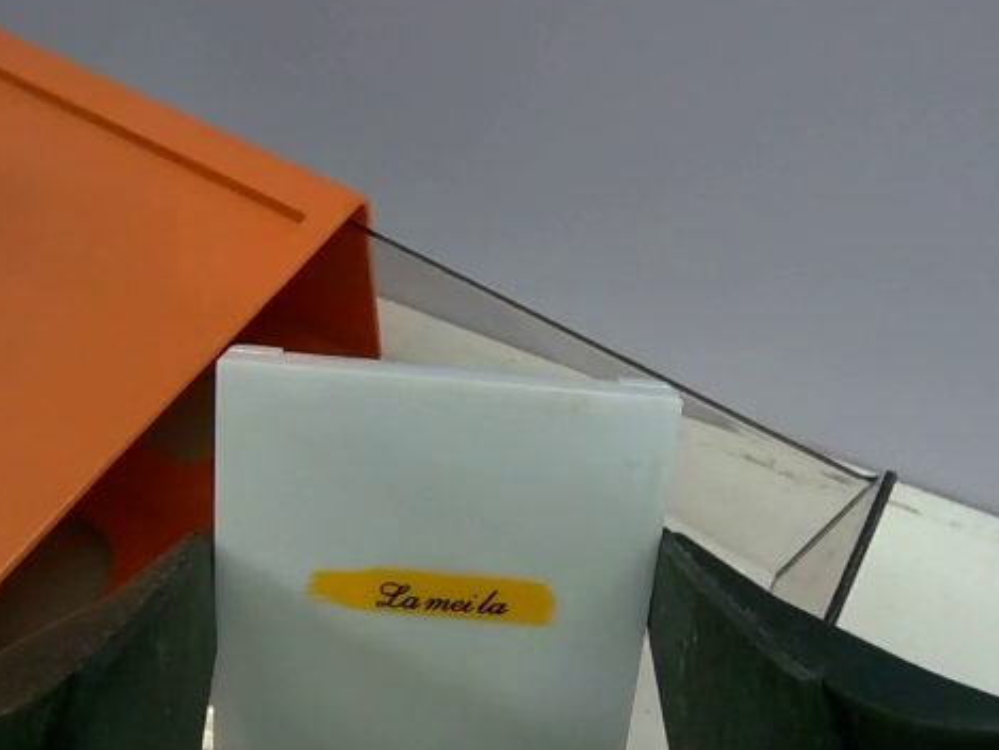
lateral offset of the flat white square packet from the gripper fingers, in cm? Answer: Right by 0.2 cm.
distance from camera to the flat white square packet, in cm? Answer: 14.0 cm.
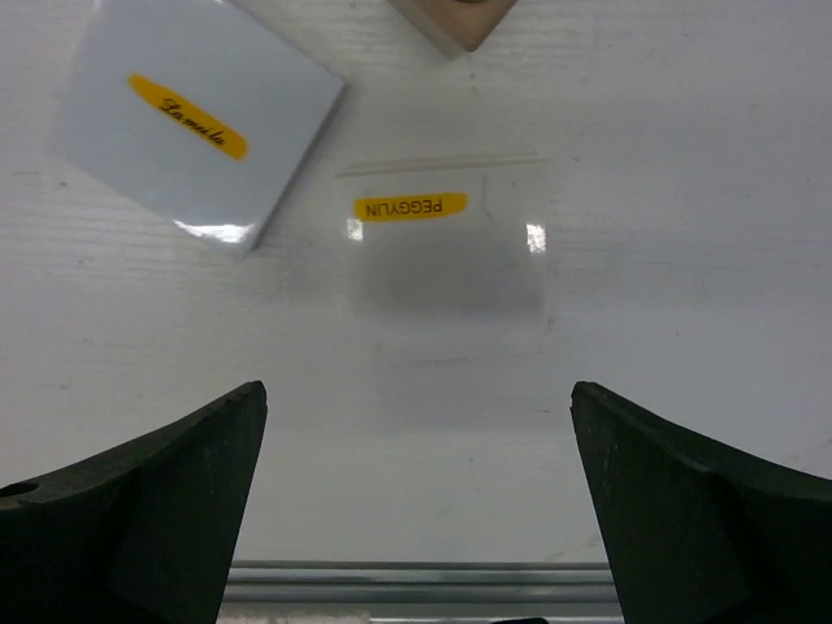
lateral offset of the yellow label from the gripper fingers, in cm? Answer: Left by 7.4 cm.
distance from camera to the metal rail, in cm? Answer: 27.9 cm.
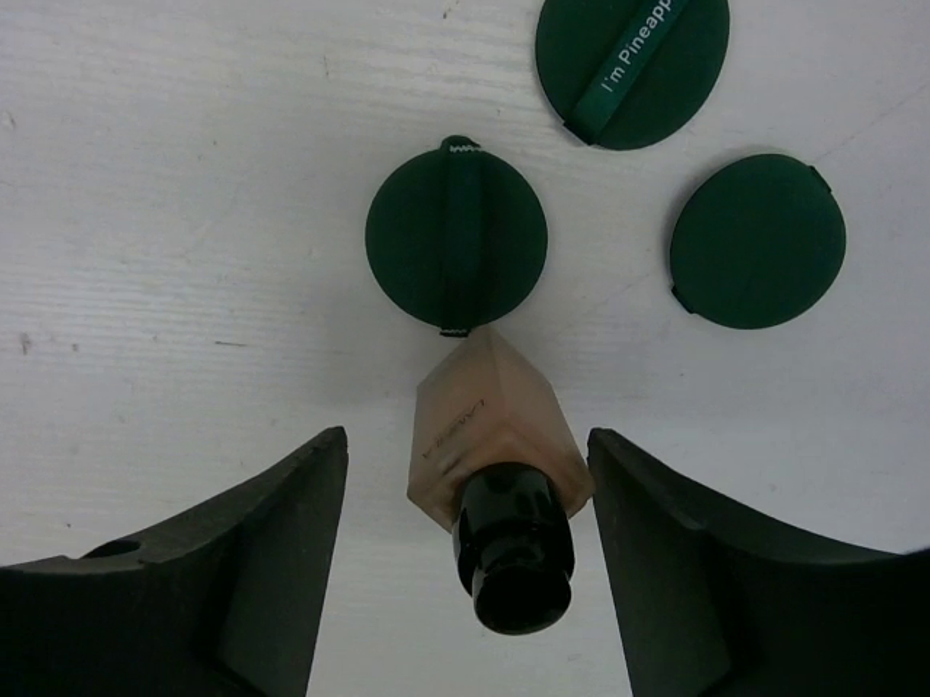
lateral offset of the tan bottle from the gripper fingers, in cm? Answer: Right by 0.4 cm.
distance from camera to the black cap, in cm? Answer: 10.1 cm.
